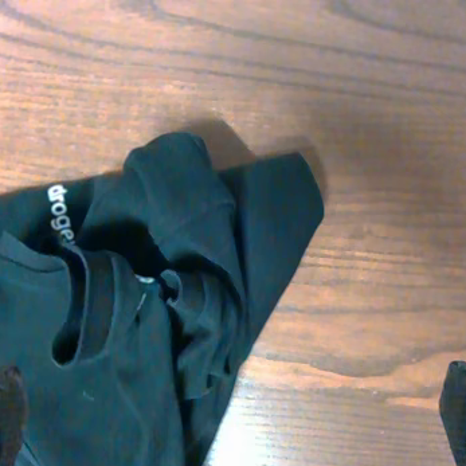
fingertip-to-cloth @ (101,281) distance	15.4 cm.
